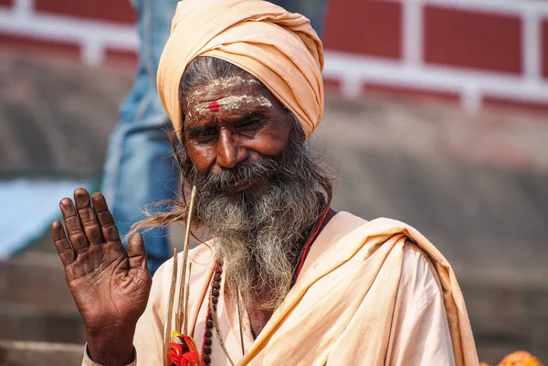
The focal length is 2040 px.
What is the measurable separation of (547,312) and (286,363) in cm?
727

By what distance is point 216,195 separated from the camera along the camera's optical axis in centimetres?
659

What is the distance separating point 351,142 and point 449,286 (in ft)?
26.7

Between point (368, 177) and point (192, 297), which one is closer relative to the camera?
point (192, 297)

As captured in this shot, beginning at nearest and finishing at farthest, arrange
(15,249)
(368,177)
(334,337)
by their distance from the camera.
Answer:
(334,337) < (15,249) < (368,177)

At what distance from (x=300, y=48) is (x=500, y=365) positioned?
1651 mm

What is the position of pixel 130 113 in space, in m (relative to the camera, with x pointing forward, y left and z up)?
(8.92, 0.63, 0.31)

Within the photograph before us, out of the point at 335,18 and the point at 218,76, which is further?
the point at 335,18

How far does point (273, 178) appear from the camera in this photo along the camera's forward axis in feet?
21.5

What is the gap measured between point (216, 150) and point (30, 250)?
5103 mm

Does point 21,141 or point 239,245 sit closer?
point 239,245

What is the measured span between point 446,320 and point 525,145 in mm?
9382

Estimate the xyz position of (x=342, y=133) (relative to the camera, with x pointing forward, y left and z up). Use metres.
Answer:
(14.03, -0.47, 0.34)

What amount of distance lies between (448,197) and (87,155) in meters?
3.04

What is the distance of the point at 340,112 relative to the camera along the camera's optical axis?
46.2ft

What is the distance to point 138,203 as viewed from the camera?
8570mm

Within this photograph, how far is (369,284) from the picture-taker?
5898 mm

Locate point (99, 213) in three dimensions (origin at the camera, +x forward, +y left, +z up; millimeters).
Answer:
(5988, 513, -90)

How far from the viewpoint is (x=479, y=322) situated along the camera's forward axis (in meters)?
12.4

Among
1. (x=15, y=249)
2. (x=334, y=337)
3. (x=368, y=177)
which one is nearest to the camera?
(x=334, y=337)

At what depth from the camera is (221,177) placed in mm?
6465

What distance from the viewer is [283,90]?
6543 millimetres

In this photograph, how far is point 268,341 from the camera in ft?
19.7
